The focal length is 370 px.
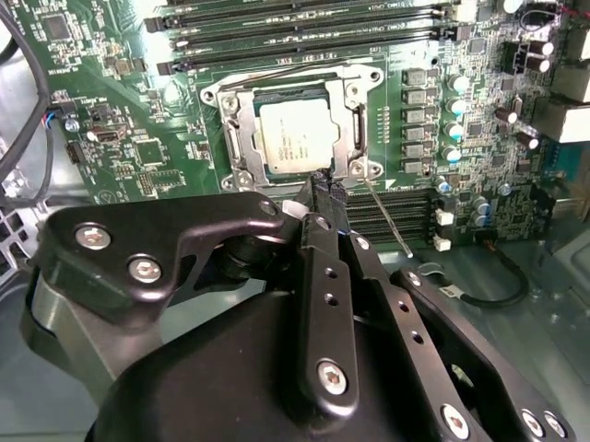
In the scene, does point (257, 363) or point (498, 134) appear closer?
point (257, 363)

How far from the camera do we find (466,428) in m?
0.065

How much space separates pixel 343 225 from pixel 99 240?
3.38 inches

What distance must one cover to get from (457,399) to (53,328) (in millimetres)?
81

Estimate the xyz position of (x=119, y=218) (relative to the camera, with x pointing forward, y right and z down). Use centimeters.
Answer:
(8.0, -3.9, 0.0)

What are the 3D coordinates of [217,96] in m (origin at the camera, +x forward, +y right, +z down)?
(0.206, -0.044, -0.070)

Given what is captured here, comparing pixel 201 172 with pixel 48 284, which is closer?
pixel 48 284

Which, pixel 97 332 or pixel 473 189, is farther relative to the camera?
pixel 473 189

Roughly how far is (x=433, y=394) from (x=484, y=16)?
193 mm

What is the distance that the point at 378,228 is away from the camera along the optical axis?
248 mm

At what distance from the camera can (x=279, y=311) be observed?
0.085 meters

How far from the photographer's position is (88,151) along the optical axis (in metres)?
0.229

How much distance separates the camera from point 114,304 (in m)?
0.066

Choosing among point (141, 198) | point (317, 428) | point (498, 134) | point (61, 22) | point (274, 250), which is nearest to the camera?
point (317, 428)

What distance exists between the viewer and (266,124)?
20.8cm

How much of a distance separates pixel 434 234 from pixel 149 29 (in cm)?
20.9

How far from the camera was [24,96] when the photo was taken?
226mm

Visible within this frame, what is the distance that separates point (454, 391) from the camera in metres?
0.073

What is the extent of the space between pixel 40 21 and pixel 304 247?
19.9cm

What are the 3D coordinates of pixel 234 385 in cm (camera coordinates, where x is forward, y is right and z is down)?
(6.3, -1.0, 2.9)

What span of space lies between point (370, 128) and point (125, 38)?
144mm

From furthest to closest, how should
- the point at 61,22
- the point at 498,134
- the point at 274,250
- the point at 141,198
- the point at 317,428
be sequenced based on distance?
the point at 141,198
the point at 498,134
the point at 61,22
the point at 274,250
the point at 317,428

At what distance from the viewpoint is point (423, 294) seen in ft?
0.363
